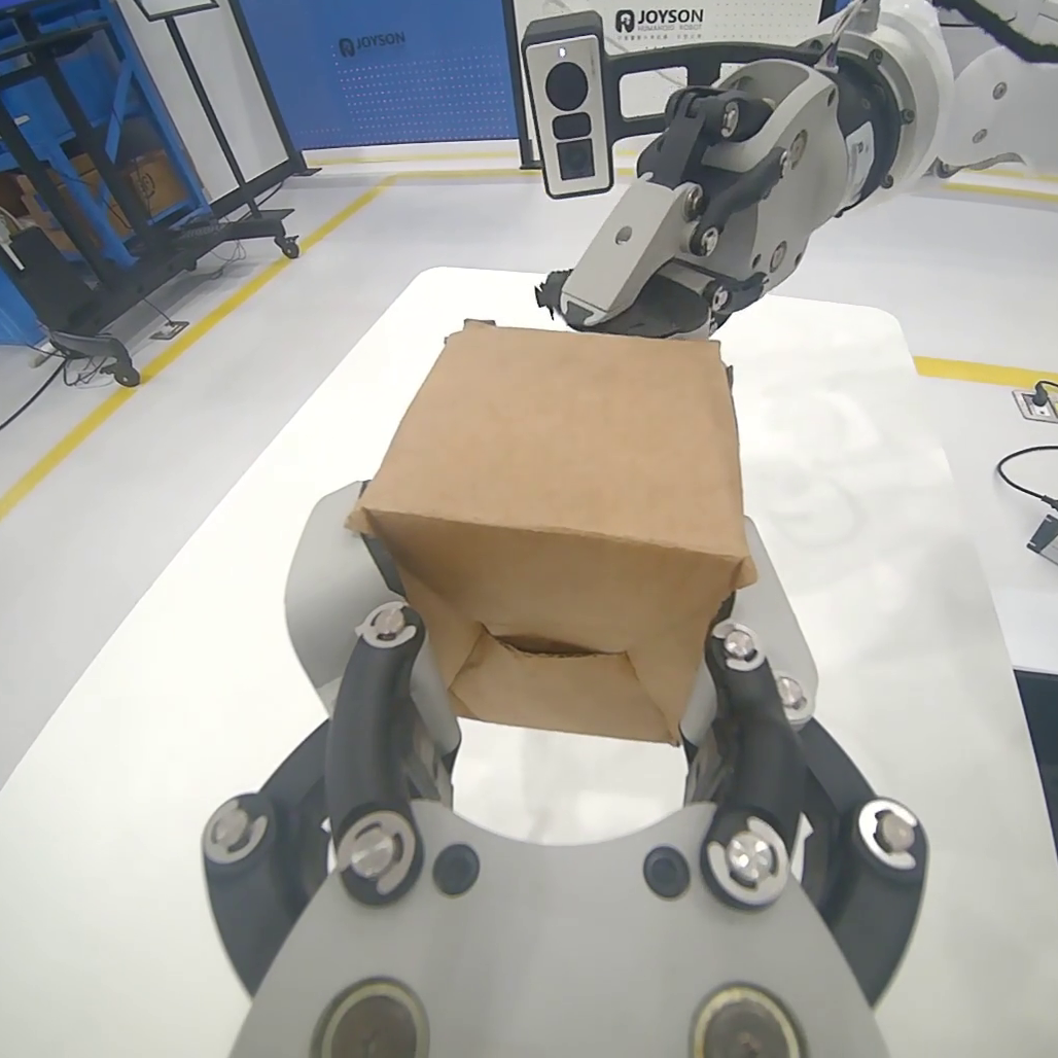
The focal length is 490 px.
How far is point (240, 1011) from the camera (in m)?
0.199
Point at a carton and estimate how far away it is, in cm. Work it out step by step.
Pixel: (565, 505)
Edge pixels: (350, 513), (749, 548)
Size in the image = √((749 - 350)² + (548 - 513)²) = 401 px
Physical size ≈ 7.9 cm
Depth = focal length · physical size / size in the image = 490 · 7.9 / 401 = 9.7 cm
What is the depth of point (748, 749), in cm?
7.5
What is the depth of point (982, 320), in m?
1.572
